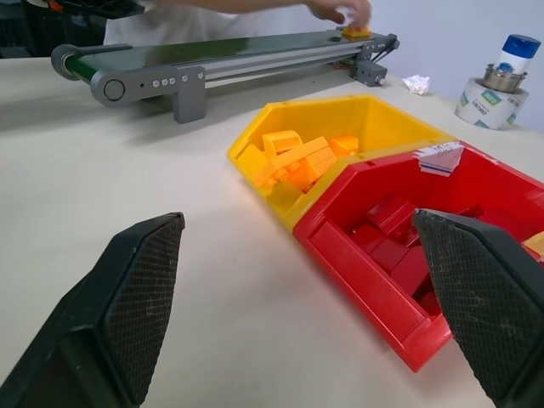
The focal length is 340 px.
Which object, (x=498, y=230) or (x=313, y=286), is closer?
(x=498, y=230)

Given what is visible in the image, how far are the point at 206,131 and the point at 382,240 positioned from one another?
0.259m

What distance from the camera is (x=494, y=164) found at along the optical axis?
10.69 inches

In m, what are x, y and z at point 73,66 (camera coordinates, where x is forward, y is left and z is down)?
(0.369, 0.217, -0.149)

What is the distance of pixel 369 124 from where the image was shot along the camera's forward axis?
0.370m

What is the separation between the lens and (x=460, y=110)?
57.8 cm

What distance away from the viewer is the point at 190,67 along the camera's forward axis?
0.390 m

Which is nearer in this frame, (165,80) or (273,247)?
(273,247)

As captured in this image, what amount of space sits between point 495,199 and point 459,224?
24.0 cm

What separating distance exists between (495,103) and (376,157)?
1.396 ft

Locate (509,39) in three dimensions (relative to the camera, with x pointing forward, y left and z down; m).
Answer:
(0.515, -0.378, -0.251)

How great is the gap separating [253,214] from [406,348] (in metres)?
0.167

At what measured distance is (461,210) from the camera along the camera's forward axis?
29.1 cm

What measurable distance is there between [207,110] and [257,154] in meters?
0.190

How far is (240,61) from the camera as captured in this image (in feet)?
1.469

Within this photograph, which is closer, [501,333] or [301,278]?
[501,333]

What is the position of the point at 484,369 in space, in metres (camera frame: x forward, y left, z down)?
(0.070, -0.046, 0.036)

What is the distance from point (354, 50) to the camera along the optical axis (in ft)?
2.149

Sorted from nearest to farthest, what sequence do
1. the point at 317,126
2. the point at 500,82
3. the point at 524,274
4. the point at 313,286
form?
the point at 524,274 → the point at 313,286 → the point at 317,126 → the point at 500,82

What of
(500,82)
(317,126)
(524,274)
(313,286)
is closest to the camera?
(524,274)

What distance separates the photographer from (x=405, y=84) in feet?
2.282

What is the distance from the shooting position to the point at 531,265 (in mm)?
64

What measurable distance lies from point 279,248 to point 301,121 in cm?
13.1
